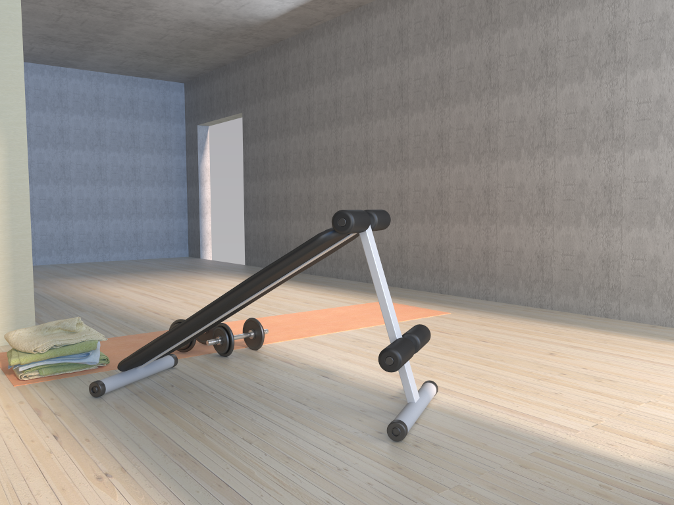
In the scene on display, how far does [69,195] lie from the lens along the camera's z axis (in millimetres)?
8326

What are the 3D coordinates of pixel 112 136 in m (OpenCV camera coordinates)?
(-3.33, -1.72, 8.64)

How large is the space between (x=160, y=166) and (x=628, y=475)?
8.51m

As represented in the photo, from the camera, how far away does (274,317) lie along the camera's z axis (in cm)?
404

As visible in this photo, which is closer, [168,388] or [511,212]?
[168,388]

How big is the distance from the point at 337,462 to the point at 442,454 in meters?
0.33

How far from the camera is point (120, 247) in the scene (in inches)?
347

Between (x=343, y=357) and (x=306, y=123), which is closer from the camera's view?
(x=343, y=357)

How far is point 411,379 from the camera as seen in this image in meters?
2.10

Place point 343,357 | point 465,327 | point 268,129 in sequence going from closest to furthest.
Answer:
point 343,357 < point 465,327 < point 268,129

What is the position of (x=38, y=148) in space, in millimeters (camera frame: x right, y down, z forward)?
(-4117, -1439, 8051)

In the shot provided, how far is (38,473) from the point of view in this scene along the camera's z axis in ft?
5.49

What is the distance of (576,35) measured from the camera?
4039mm

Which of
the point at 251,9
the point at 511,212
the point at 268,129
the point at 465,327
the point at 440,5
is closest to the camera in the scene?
the point at 465,327

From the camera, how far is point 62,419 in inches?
82.6

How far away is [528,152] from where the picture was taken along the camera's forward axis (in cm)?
438

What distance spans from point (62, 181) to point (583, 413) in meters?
7.94

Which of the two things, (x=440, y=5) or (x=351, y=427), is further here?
(x=440, y=5)

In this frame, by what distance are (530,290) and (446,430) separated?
8.88 feet

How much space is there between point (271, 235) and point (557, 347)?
4.76 metres

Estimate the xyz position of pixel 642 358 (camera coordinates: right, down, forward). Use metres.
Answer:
(1.52, 0.53, 2.91)

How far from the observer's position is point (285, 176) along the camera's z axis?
7.06 m

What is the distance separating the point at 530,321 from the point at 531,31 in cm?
215
